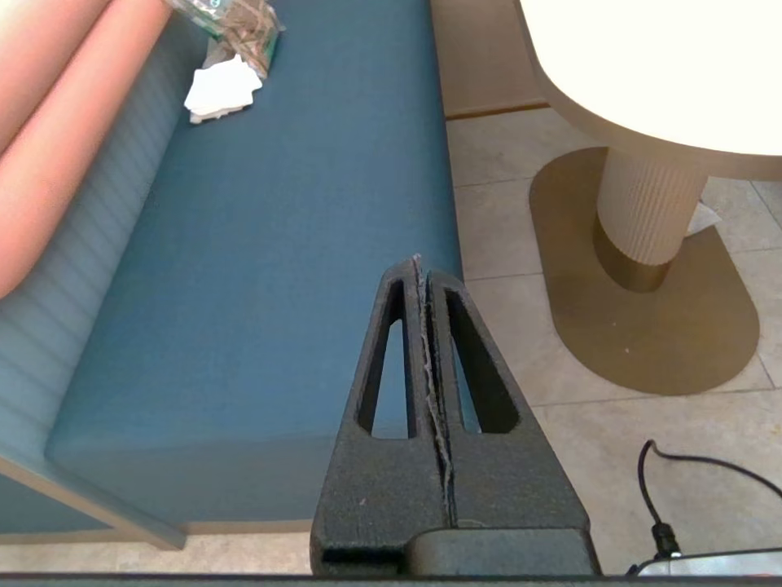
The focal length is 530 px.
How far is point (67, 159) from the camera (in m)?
0.738
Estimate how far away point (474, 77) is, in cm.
156.1
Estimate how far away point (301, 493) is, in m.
0.788
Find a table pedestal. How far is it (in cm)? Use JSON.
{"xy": [656, 319], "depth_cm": 107.7}
